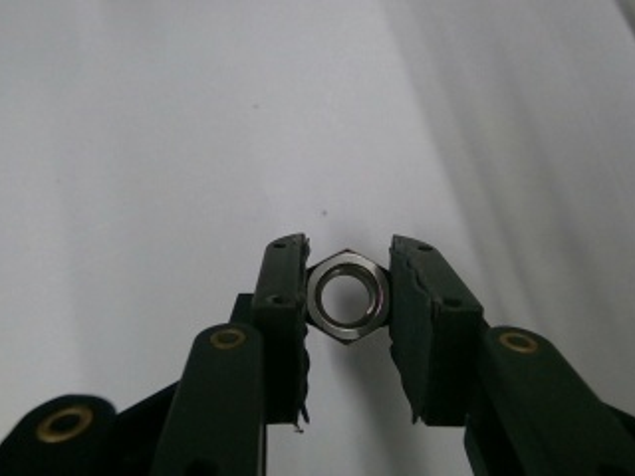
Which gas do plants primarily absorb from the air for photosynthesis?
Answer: Carbon dioxide
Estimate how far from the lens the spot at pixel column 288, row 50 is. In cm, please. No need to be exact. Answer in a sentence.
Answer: The spot at pixel column 288, row 50 is at a depth of 15 centimetres.
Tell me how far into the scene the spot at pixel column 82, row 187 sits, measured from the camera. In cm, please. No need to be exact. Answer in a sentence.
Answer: The camera sees the spot at pixel column 82, row 187 at a depth of 15 centimetres.
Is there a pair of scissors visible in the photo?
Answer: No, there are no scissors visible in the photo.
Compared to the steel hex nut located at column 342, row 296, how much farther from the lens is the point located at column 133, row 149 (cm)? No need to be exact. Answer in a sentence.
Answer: The camera's distance to the point located at column 133, row 149 is greater than its distance to the steel hex nut located at column 342, row 296 by 3 centimetres.
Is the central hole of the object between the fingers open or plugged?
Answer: The central hole is open.
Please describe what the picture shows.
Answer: The picture shows a dark robotic gripper with a metal hex nut between its two fingers, above a plain white surface.
